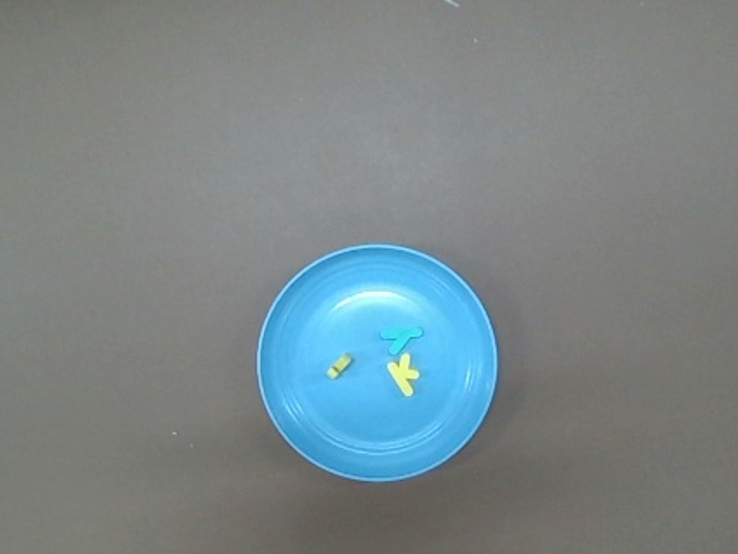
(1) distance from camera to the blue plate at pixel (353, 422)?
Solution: ~57.5 cm
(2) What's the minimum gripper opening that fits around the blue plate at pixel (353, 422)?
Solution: ~19.5 cm
